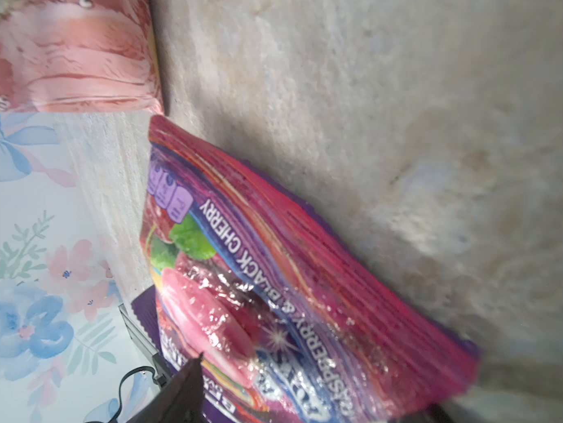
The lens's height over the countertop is 7.0 cm.
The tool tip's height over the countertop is 2.6 cm.
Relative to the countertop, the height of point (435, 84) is 0.0 cm.
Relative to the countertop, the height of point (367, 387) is 2.3 cm.
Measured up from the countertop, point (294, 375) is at 3.0 cm.
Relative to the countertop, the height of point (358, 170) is 0.0 cm.
